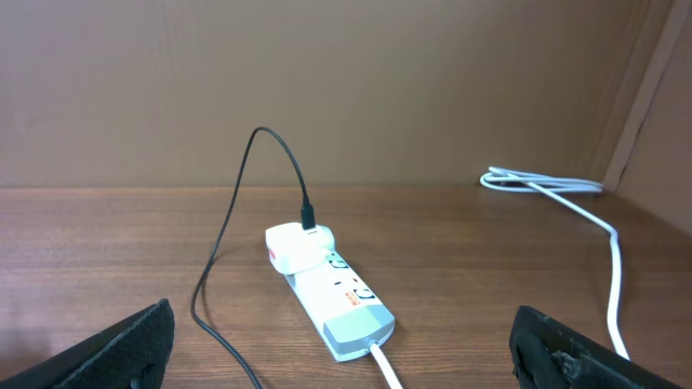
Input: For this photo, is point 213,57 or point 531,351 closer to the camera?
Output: Point 531,351.
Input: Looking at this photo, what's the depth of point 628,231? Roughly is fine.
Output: 53 cm.
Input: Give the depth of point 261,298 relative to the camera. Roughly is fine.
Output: 37 cm.
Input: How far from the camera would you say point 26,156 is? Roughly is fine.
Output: 60 cm.
